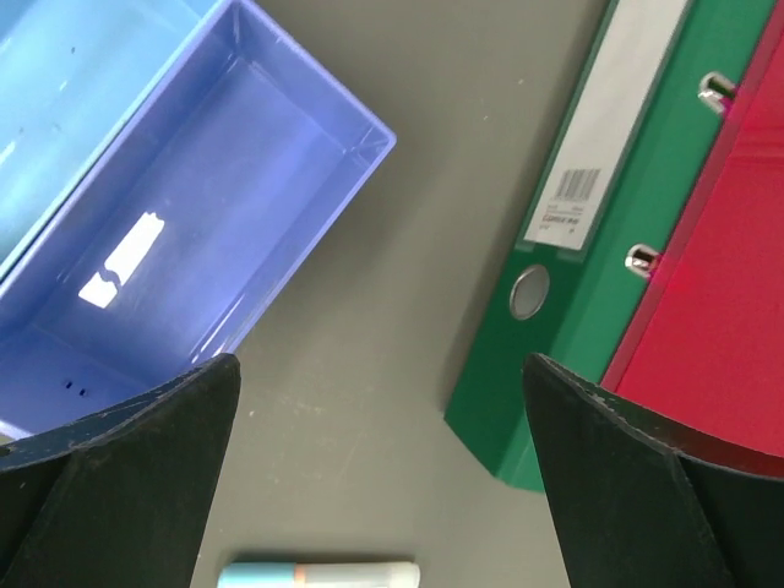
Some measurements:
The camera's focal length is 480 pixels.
What lateral offset do the fingertips have to make up to be aligned with the green binder at column 565, row 299, in centimetres? Roughly is fine.
Answer: Right by 8 cm.
Give the along-axis distance from the fingertip plane to the green binder at column 565, row 299. [centimetres] Roughly is fine.
Answer: Around 6 cm.
